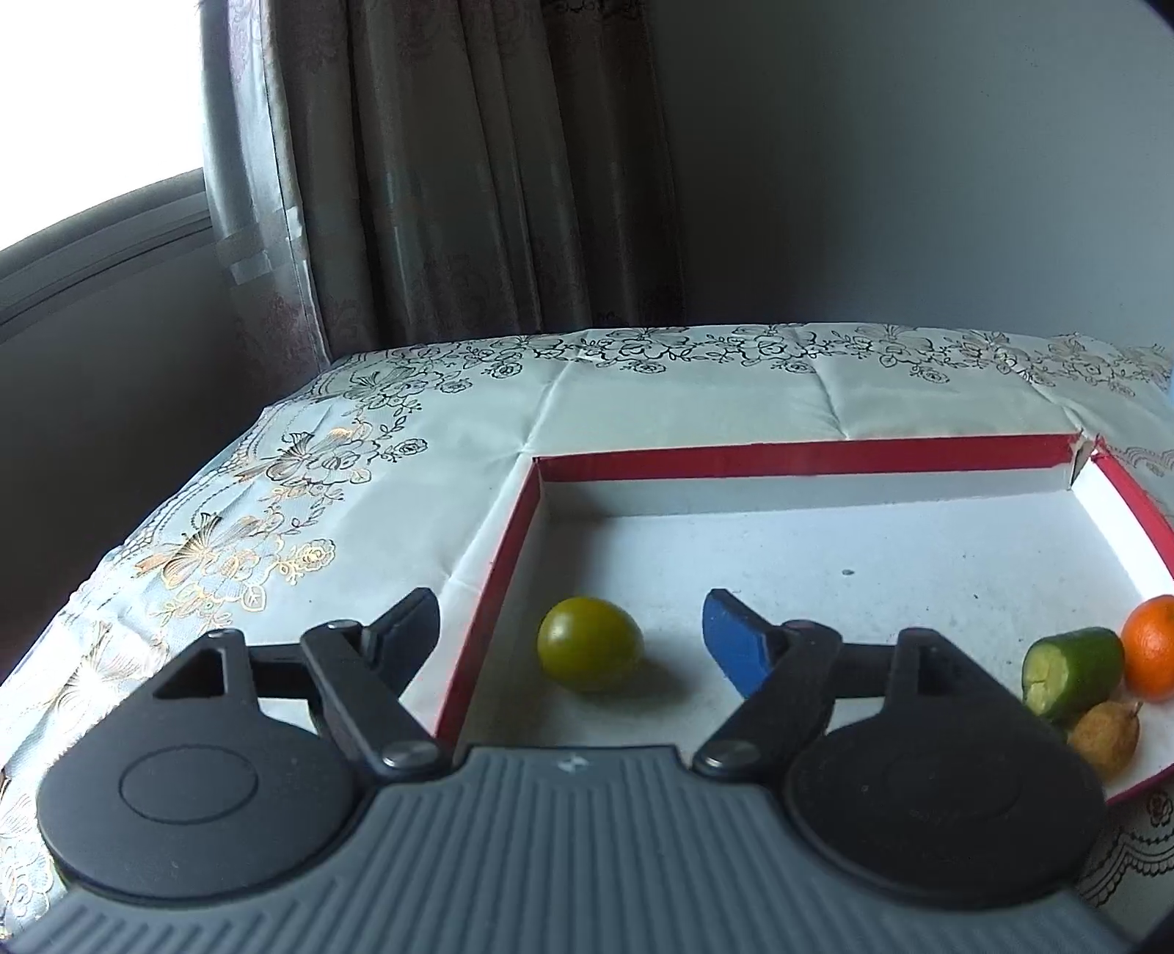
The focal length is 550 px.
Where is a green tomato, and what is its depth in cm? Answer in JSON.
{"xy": [588, 643], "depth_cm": 17.1}
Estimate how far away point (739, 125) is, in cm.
94.4
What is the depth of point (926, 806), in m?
0.043
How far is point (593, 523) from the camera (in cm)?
26.6
